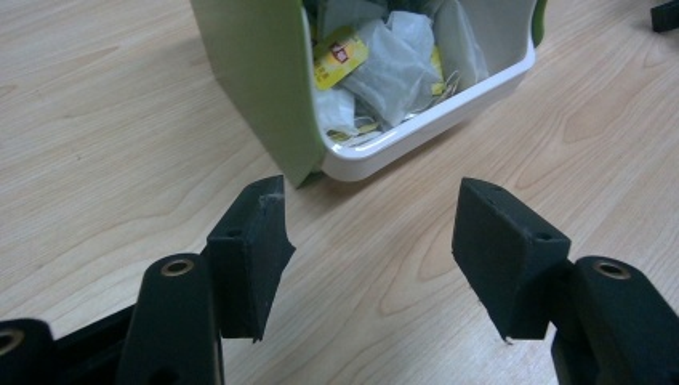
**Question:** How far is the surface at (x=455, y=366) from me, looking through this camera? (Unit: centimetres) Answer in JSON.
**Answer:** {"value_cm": 16.1}

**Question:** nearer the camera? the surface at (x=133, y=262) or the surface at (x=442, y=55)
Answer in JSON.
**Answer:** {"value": "surface at (x=133, y=262)"}

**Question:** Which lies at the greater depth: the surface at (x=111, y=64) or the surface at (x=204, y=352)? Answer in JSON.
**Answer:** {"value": "surface at (x=111, y=64)"}

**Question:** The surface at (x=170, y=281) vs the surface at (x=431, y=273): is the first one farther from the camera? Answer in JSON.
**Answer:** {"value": false}

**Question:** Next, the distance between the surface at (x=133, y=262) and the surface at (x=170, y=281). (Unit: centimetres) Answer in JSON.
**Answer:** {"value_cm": 13.9}

